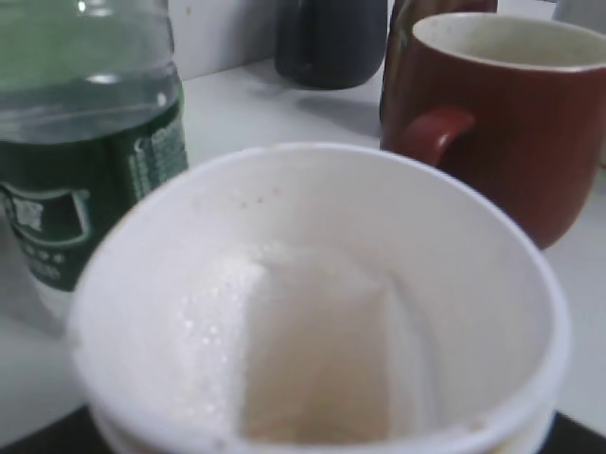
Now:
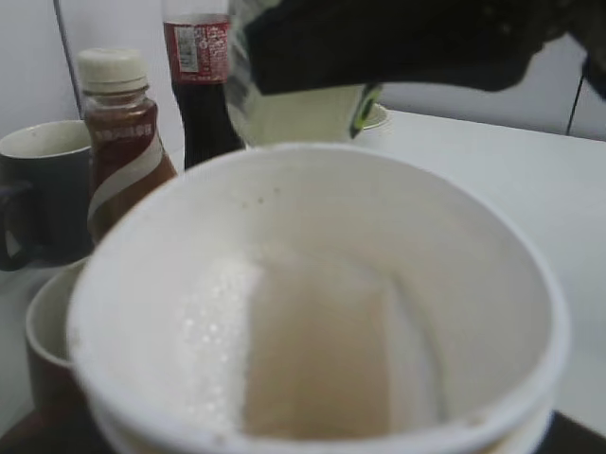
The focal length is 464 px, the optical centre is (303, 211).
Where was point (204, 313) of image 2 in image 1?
moved
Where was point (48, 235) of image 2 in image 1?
[318, 55]
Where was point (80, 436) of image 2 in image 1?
on the gripper
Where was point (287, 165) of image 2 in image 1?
moved
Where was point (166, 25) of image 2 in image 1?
out of view
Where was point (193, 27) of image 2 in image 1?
out of view
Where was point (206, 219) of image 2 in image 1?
moved
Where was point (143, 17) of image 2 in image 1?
out of view
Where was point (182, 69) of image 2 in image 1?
out of view
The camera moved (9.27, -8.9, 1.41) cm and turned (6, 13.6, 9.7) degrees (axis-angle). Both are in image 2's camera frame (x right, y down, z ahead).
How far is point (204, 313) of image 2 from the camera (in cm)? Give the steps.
In image 1: it moved, so can't triangulate
Estimated depth: about 9.4 cm
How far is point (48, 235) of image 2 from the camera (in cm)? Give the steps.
In image 1: (318, 55)
Lens distortion: small
With the camera's turn undone = (318, 55) rotated by (-6, -13.6, -9.7) degrees = (185, 113)
Parallax in x = 185 - 48 = 137 px
Pixels from centre = 185 - 303 = -118 px
Depth = (focal length * move right - pixels from centre * move ahead) / parallax = (464 * 9.27 - (-118) * 1.41) / 137 = (4301.28 - (-166.38)) / 137 = 4467.66 / 137 = 32.6 cm
